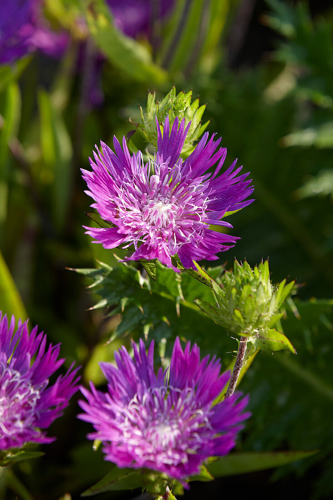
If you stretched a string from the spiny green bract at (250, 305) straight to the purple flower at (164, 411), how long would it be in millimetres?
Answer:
around 51 millimetres
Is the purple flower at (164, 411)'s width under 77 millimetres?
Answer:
yes
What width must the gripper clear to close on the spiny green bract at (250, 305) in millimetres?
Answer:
around 36 millimetres
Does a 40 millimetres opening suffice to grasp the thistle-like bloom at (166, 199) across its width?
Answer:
no
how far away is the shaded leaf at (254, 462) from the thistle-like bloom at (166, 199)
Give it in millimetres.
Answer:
around 121 millimetres
